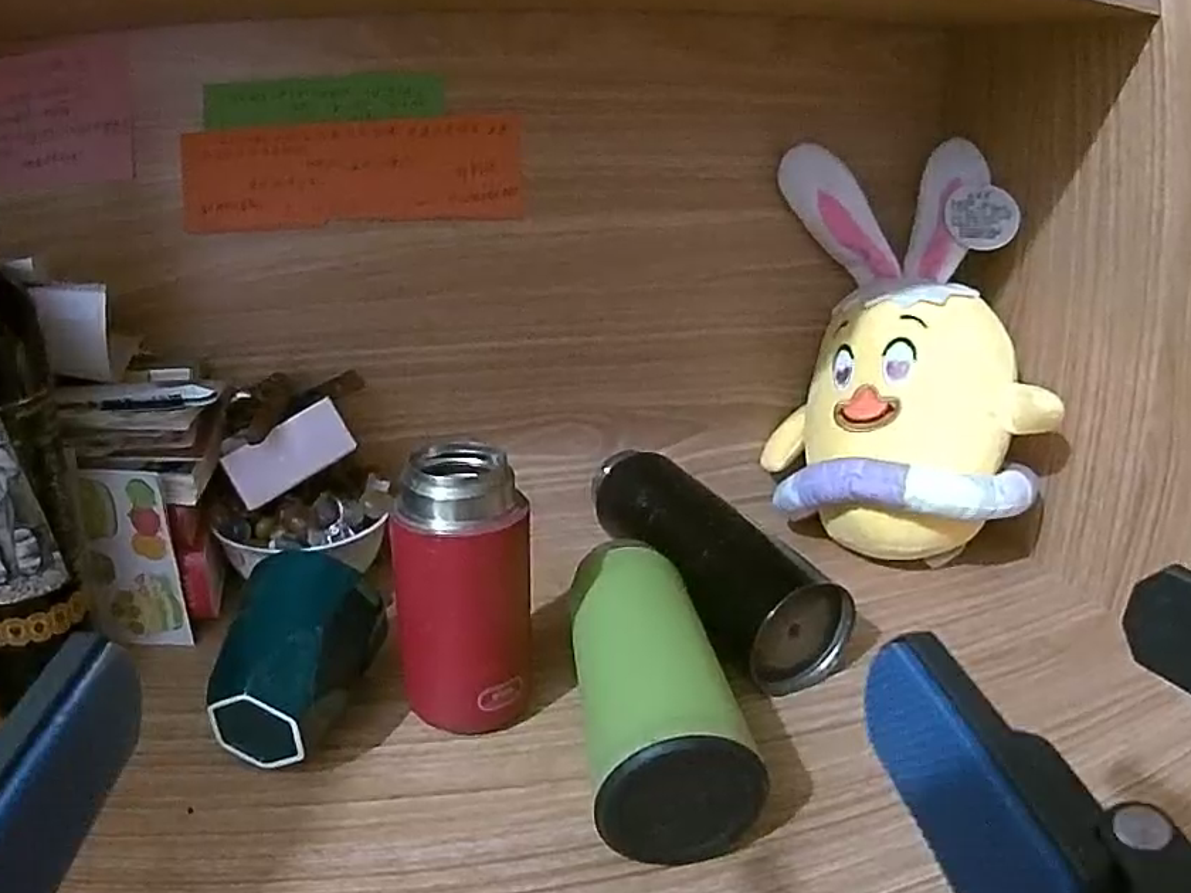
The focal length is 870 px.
Query: For the green cup @ (657, 726) to end up at the yellow plush chick, does it shift right or left?
Result: Right.
Query: Should the dark teal cup @ (288, 665) go left or right if it is to be horizontally centred in this photo?
Result: Right.
Query: Direction check: does moving the yellow plush chick to the black cup @ (725, 570) mean going left or right in the image?
Result: Left.
Query: Is the red flask cup @ (458, 605) less wide than 1.3 inches?
Result: No.
Query: Along the camera's axes, how far is it from the red flask cup @ (458, 605) to the yellow plush chick @ (909, 428) in each of left/right, up/down and forward/back?
Result: 10.0 inches right, 2.7 inches up, 4.4 inches forward.
